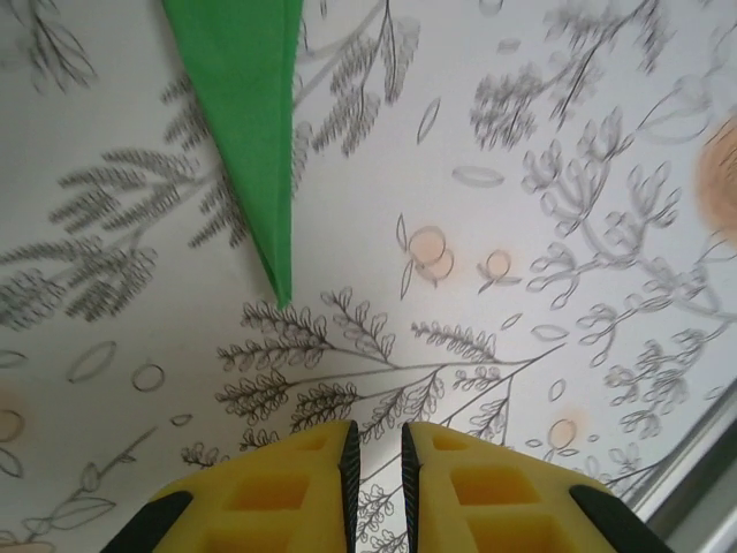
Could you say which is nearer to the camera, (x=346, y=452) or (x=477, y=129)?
(x=346, y=452)

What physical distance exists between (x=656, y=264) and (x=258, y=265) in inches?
4.49

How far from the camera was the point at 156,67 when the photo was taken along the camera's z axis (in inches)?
3.50

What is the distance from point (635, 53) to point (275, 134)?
0.10 meters

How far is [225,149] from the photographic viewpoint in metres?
0.09

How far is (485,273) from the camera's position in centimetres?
11.6

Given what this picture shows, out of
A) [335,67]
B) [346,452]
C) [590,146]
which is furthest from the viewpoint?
[590,146]

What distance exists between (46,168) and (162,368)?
4.5 cm

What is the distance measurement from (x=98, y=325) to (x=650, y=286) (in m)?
0.14

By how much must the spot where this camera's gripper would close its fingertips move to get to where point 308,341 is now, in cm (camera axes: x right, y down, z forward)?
(-1.7, -1.9, 1.1)

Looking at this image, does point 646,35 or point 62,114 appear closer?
point 62,114

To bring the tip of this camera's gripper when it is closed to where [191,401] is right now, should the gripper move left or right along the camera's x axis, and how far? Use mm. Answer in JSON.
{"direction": "left", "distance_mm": 42}

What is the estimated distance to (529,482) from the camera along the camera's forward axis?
0.07 meters

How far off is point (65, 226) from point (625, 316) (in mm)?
143

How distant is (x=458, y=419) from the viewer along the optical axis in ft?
0.39

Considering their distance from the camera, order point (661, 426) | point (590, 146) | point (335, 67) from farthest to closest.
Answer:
point (661, 426)
point (590, 146)
point (335, 67)

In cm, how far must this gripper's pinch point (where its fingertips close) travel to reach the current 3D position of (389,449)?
2.3

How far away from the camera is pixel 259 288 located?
0.328ft

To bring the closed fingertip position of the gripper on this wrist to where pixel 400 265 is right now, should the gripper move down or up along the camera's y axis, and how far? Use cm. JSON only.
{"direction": "up", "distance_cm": 3.7}

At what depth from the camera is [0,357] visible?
0.09 metres

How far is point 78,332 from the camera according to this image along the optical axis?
3.58 inches

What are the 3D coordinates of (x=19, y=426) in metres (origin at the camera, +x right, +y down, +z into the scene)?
(-0.072, 0.030, 0.090)

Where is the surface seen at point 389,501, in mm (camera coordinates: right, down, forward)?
(4, 58, 116)

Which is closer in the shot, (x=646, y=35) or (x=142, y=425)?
(x=142, y=425)

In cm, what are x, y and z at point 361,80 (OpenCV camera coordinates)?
(-0.3, -4.4, 10.1)

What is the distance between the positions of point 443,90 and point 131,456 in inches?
4.29

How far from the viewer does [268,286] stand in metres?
0.10
